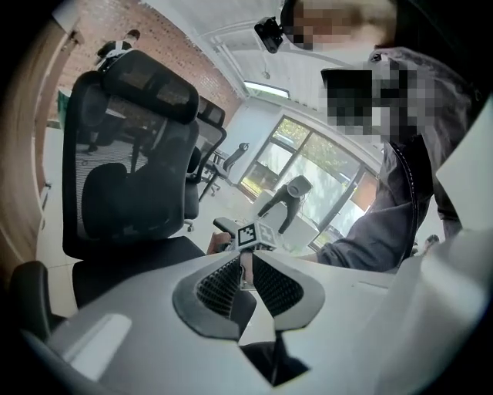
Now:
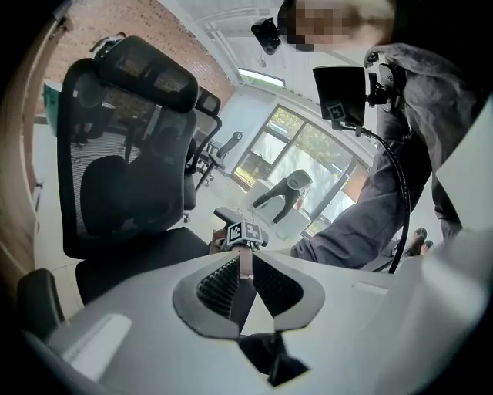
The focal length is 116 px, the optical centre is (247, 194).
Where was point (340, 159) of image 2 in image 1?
[348, 167]
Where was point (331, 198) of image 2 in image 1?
[339, 208]
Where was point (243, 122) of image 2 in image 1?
[250, 133]
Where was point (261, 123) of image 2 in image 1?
[267, 133]
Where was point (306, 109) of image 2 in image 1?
[312, 119]
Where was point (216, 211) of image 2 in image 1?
[215, 221]
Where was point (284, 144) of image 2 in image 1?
[291, 154]
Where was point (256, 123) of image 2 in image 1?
[263, 134]
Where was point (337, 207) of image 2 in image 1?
[346, 216]
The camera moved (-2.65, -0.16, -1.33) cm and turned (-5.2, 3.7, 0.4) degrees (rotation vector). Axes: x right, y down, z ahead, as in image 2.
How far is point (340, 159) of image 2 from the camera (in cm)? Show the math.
In image 1: (348, 167)
Lens distortion: too large to triangulate
Depth ≈ 258.4 cm
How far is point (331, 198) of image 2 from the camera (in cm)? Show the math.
In image 1: (339, 208)
Lens distortion: too large to triangulate
Depth ≈ 279.5 cm
